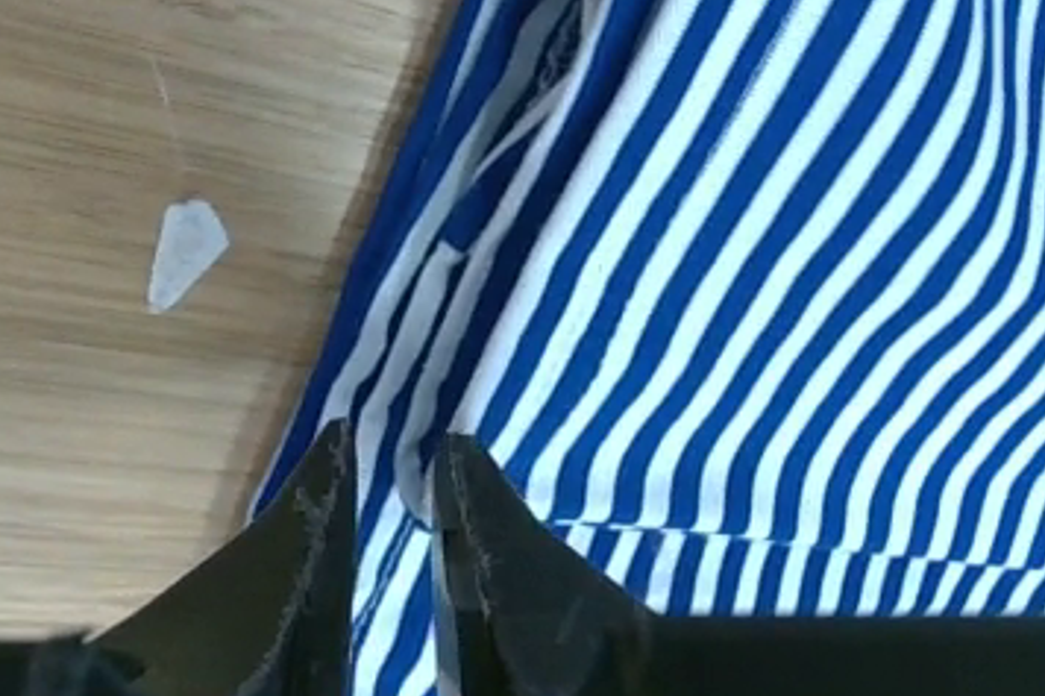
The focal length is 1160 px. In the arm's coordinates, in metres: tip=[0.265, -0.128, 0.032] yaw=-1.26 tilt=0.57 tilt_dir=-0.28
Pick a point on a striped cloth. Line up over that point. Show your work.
Striped cloth: pixel (870, 221)
Going straight down, the gripper lands at: (359, 400)
Error right in the image ≈ 0.080 m
Error up in the image ≈ 0.020 m
Image right, in the arm's axes = (cos(yaw), sin(yaw)) = (cos(-1.26), sin(-1.26)) = (0.306, -0.952)
Image up, in the arm's axes = (-sin(yaw), cos(yaw)) = (0.952, 0.306)
Move = error right × image right + error up × image up = 0.080 × (0.306, -0.952) + 0.020 × (0.952, 0.306) = (0.044, -0.070) m
Target = tip + move = (0.265, -0.128) + (0.044, -0.070) = (0.309, -0.198) m
Length of the move = √(0.044² + (-0.070)²) = 0.083 m
Already lined up (within 0.02 m)? 0.083 ≥ 0.02, so no
